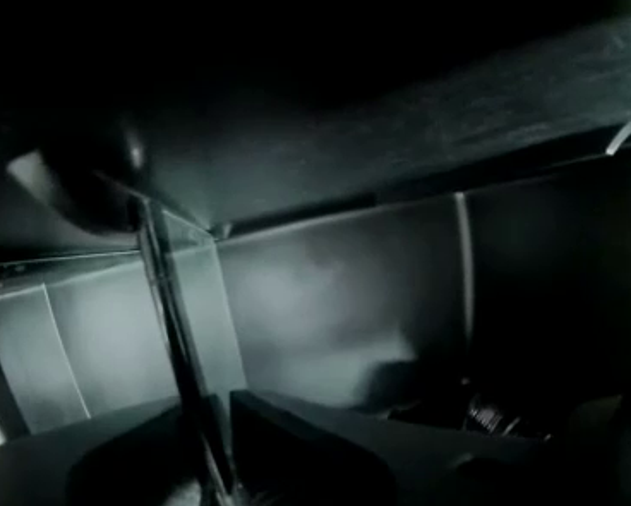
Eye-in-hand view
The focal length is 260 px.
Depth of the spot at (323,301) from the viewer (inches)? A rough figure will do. That's 13 inches.
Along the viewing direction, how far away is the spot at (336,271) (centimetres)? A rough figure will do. It's 33 centimetres away.
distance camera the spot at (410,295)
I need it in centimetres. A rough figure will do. Estimated at 36 centimetres.
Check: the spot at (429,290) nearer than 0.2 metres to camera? no
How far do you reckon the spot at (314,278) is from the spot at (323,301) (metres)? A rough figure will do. My estimate is 0.03 metres.
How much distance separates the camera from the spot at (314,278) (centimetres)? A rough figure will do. Looks like 32 centimetres.
